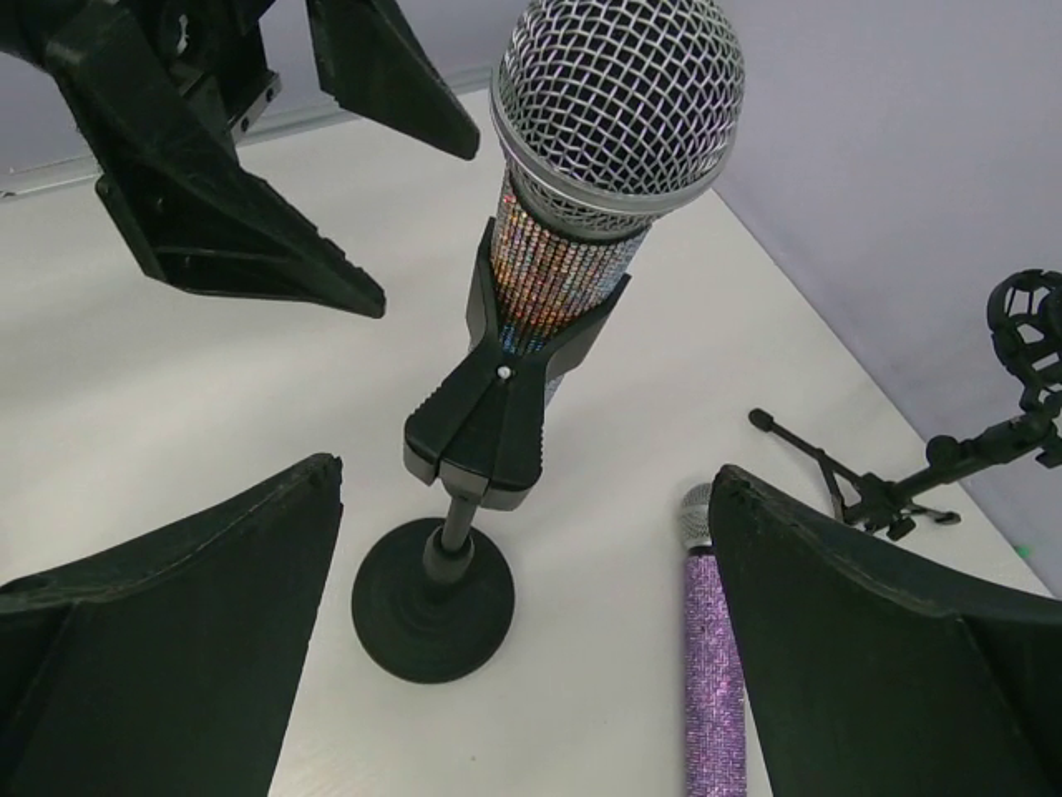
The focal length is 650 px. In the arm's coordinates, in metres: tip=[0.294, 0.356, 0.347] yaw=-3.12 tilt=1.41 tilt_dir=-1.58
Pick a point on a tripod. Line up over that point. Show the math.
Tripod: at (1026, 332)
Going straight down, the gripper lands at: (504, 512)
Error right in the picture ≈ 0.347 m
Error up in the picture ≈ 0.183 m
Picture right, in the arm's axes = (cos(yaw), sin(yaw)) = (cos(-3.12), sin(-3.12)) = (-1.000, -0.022)
Picture up, in the arm's axes = (-sin(yaw), cos(yaw)) = (0.022, -1.000)
Move = error right * picture right + error up * picture up = 0.347 * (-1.000, -0.022) + 0.183 * (0.022, -1.000) = (-0.343, -0.191) m
Target = tip + move = (0.294, 0.356) + (-0.343, -0.191) = (-0.049, 0.165) m
Length of the move = sqrt((-0.343)^2 + (-0.191)^2) = 0.393 m
Lined up before the move (within 0.02 m)? 0.393 >= 0.02, so no
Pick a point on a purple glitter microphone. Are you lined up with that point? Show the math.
Purple glitter microphone: at (714, 676)
Going straight down, the gripper lands at: (504, 512)
Error right in the picture ≈ 0.182 m
Error up in the picture ≈ -0.003 m
Picture right, in the arm's axes = (cos(yaw), sin(yaw)) = (cos(-3.12), sin(-3.12)) = (-1.000, -0.022)
Picture up, in the arm's axes = (-sin(yaw), cos(yaw)) = (0.022, -1.000)
Move = error right * picture right + error up * picture up = 0.182 * (-1.000, -0.022) + (-0.003) * (0.022, -1.000) = (-0.182, -0.001) m
Target = tip + move = (0.294, 0.356) + (-0.182, -0.001) = (0.112, 0.355) m
Length of the move = sqrt((-0.182)^2 + (-0.001)^2) = 0.182 m
Lined up (within 0.02 m)? 0.182 >= 0.02, so no
